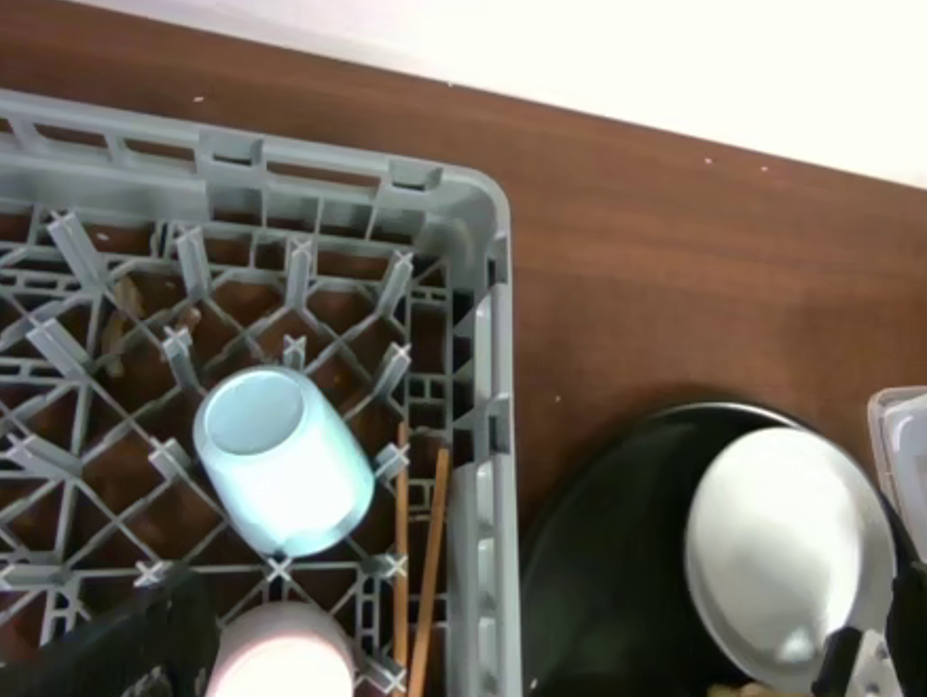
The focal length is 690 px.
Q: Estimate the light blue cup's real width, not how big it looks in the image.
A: ~63 mm
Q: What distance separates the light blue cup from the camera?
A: ~302 mm
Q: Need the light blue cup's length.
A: ~95 mm
